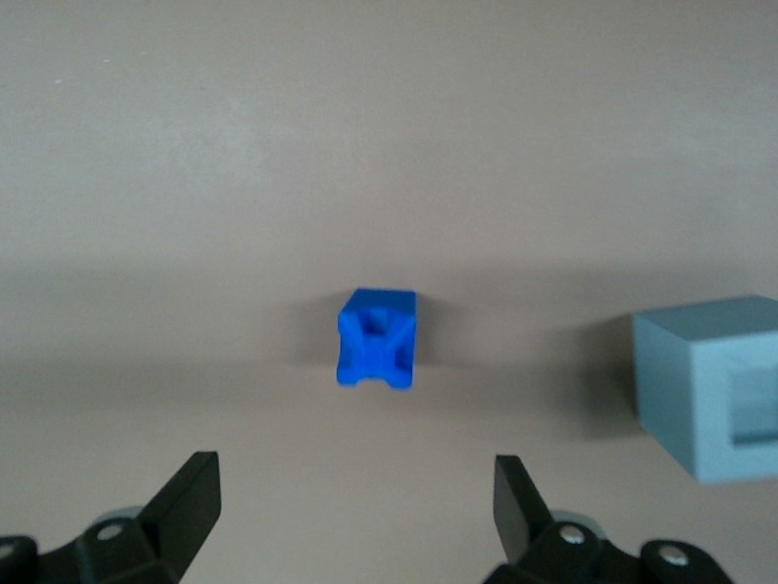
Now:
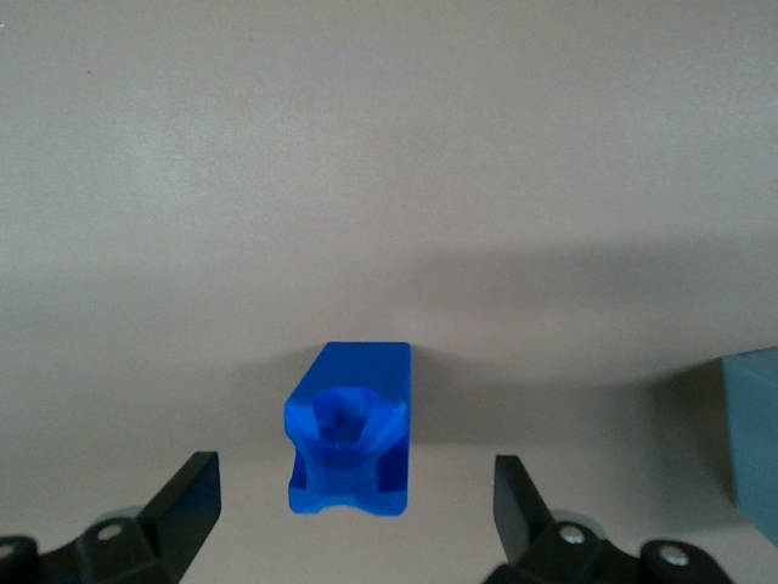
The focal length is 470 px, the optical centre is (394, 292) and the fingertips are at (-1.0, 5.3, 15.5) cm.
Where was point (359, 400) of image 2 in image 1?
[384, 318]
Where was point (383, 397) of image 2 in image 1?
[402, 312]
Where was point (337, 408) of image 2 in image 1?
[369, 322]
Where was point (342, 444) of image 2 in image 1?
[374, 339]
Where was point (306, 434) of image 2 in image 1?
[352, 333]
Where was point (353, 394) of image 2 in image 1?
[380, 313]
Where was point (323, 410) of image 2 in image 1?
[362, 321]
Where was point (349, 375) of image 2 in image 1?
[376, 303]
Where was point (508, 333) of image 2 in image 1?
[484, 288]
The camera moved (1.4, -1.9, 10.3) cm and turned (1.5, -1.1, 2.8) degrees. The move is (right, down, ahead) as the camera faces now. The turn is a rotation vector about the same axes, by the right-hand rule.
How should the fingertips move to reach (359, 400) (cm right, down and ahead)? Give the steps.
Match in image 1: (384, 318)
Lens distortion: small
Without the rotation = (384, 318) rotated by (-1.5, 1.1, -2.8) degrees = (395, 331)
Parallax in y = 331 − 400 = -69 px
Pixels from centre = 331 − 292 = 39 px
Depth = (focal length × move down − pixels from centre × move ahead) / parallax = (470 × (-1.9) − 39 × 10.3) / (-69) = (-893 − 401.7) / (-69) = -1294.7 / (-69) = 18.8 cm
Right of the camera = (x − centre x) × depth / focal length = (359 − 394) × 18.8 / 470 = -1.4 cm
Down from the camera = (y − centre y) × depth / focal length = (400 − 292) × 18.8 / 470 = 4.3 cm
From the fingertips = (right, down, depth) − fingertips = (-1.4, 4.3, 18.8) − (-1.0, 5.3, 15.5) = (-0.4, -1.0, 3.3) cm
Between the fingers? no
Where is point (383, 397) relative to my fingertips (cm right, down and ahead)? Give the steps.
Match in image 1: (402, 312)
Lens distortion: small
Without the rotation = (402, 312) rotated by (-1.5, 1.1, -2.8) degrees = (412, 324)
Parallax in y = 324 − 397 = -73 px
Pixels from centre = 324 − 292 = 32 px
Depth = (focal length × move down − pixels from centre × move ahead) / parallax = (470 × (-1.9) − 32 × 10.3) / (-73) = (-893 − 329.6) / (-73) = -1222.6 / (-73) = 16.7 cm
Right of the camera = (x − centre x) × depth / focal length = (383 − 394) × 16.7 / 470 = -0.4 cm
Down from the camera = (y − centre y) × depth / focal length = (397 − 292) × 16.7 / 470 = 3.7 cm
From the fingertips = (right, down, depth) − fingertips = (-0.4, 3.7, 16.7) − (-1.0, 5.3, 15.5) = (0.6, -1.6, 1.2) cm
Between the fingers? maybe
